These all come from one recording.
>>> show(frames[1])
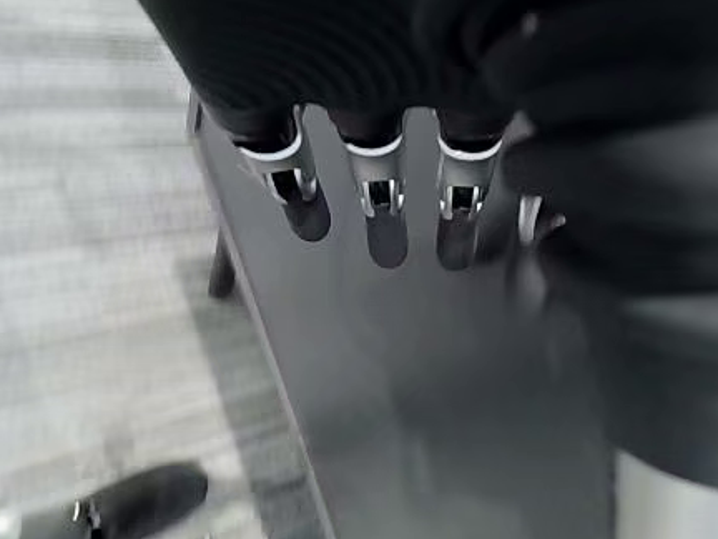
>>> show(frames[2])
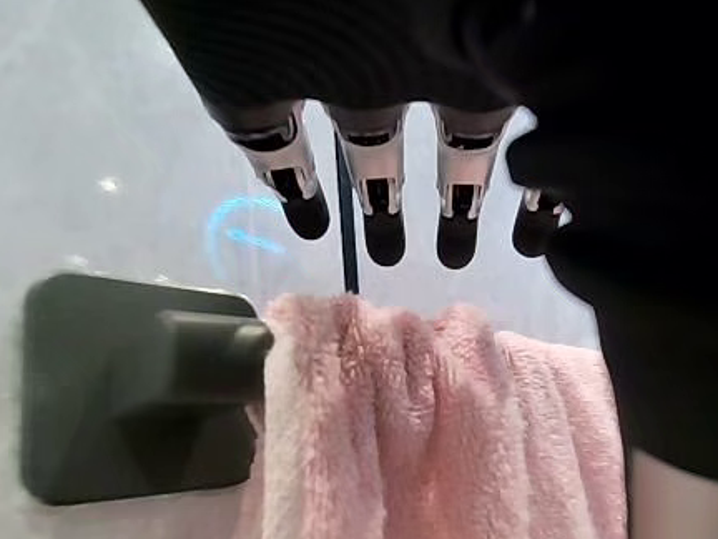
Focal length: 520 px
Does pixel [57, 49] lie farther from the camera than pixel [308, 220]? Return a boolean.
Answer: true
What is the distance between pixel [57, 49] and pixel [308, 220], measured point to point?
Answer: approx. 11.5 centimeters
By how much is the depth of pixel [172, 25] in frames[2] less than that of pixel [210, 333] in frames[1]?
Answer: 57.5 centimeters
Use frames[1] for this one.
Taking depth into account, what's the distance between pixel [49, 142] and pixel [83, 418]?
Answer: approx. 33.6 centimeters
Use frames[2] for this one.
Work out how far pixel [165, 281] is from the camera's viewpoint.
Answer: approx. 19.7 centimeters
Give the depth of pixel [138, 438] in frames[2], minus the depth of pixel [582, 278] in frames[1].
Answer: 10.9 centimeters
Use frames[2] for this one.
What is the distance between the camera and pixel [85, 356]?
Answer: approx. 17.6 centimeters
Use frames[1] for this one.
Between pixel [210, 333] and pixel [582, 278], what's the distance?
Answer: approx. 63.0 centimeters
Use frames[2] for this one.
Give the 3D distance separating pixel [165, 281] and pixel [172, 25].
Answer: approx. 13.0 centimeters
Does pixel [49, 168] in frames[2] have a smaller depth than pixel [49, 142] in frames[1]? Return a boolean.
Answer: true
